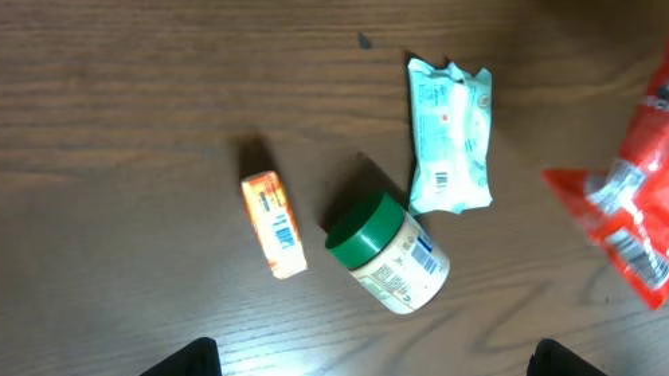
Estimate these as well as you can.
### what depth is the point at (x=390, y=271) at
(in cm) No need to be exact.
32

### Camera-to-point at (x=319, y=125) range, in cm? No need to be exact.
37

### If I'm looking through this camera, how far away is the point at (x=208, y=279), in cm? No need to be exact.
35

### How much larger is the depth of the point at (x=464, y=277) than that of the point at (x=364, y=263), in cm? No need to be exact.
9

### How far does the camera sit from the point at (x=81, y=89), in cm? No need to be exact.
32

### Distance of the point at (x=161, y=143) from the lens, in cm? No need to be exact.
34

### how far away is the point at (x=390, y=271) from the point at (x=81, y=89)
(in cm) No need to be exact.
25

